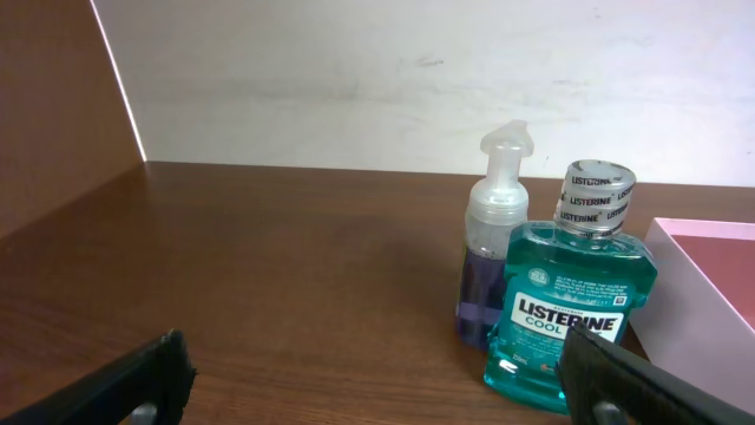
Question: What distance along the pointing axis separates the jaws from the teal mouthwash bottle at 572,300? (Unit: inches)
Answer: roughly 4.0 inches

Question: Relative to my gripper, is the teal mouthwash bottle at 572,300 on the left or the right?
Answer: right

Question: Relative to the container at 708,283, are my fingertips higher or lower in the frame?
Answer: lower

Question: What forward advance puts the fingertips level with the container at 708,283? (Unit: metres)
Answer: roughly 0.124 metres

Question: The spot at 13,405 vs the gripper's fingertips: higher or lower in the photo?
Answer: lower

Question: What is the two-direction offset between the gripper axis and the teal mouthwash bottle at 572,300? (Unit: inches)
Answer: right 4.4 inches, then down 2.6 inches

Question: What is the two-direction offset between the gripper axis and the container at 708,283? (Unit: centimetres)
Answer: right 20.7 centimetres, then down 7.2 centimetres

